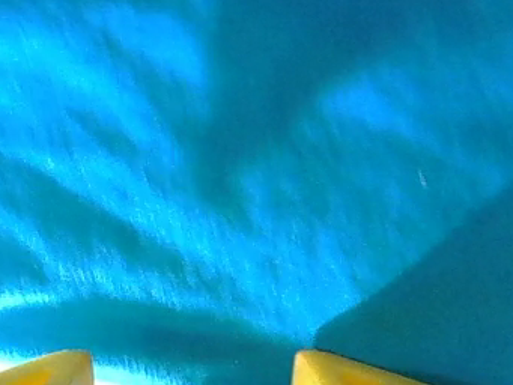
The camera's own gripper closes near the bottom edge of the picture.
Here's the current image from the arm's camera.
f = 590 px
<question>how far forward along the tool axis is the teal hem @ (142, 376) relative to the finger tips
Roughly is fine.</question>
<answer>1 cm</answer>
